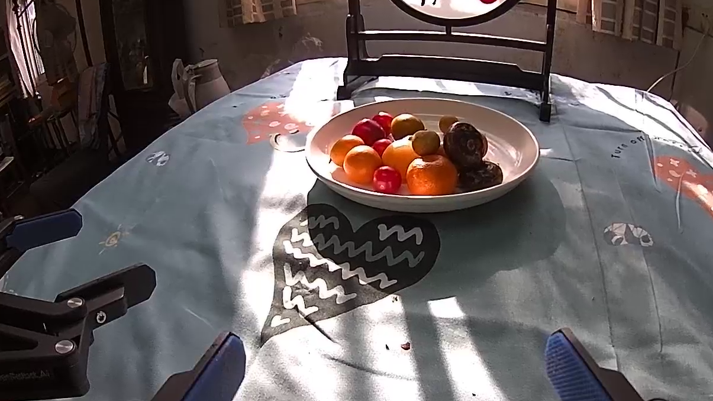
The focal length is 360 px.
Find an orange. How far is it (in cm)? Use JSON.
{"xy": [431, 174], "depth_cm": 31.6}
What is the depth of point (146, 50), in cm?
123.8
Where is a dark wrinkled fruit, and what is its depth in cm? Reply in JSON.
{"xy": [463, 144], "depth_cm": 32.8}
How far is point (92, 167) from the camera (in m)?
1.375
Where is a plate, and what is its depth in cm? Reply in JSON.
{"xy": [513, 147], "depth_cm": 40.8}
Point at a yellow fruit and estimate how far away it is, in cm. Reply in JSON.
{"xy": [404, 126], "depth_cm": 41.3}
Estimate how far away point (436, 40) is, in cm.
55.9
